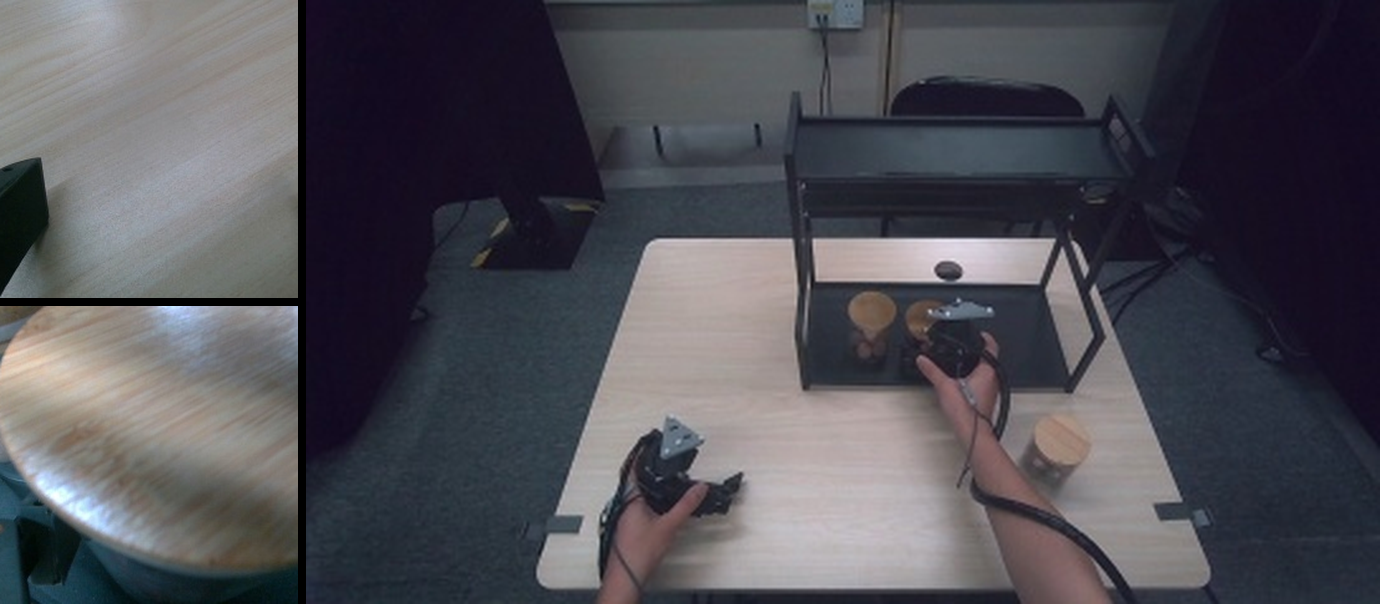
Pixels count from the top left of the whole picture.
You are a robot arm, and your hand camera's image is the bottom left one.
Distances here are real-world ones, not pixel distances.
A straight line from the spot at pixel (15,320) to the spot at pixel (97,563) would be 8.5 cm long.
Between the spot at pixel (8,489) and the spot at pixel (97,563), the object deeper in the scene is the spot at pixel (8,489).
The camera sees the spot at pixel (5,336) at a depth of 7.0 cm.
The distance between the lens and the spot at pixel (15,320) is 6.8 cm.
